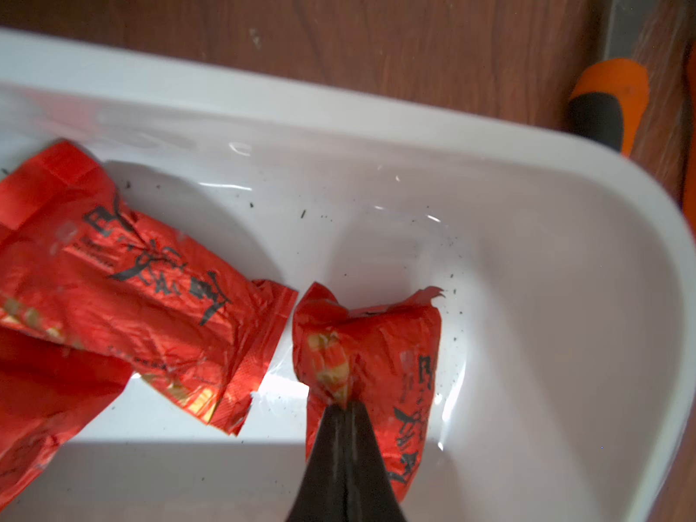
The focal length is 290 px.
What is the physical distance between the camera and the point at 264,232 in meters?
0.111

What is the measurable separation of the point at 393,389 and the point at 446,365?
59 mm

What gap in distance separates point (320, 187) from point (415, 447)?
88 mm

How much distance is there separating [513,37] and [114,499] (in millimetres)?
238

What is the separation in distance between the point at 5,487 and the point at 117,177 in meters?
0.096

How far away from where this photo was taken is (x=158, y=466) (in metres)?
0.125

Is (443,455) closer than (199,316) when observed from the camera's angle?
No

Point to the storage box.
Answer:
(483, 126)

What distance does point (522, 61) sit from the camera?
0.368ft

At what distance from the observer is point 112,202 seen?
86 millimetres

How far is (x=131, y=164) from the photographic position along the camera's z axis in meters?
0.101

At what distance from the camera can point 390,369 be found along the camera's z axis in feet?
0.278

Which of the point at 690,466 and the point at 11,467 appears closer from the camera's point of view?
the point at 11,467

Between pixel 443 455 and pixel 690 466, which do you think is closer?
pixel 443 455

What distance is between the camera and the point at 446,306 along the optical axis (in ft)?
0.419

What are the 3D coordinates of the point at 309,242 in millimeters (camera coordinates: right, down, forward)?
(-15, -7, 114)

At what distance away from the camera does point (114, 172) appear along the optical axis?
10.1cm

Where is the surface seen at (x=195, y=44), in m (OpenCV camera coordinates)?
(-0.051, -0.068, 0.097)
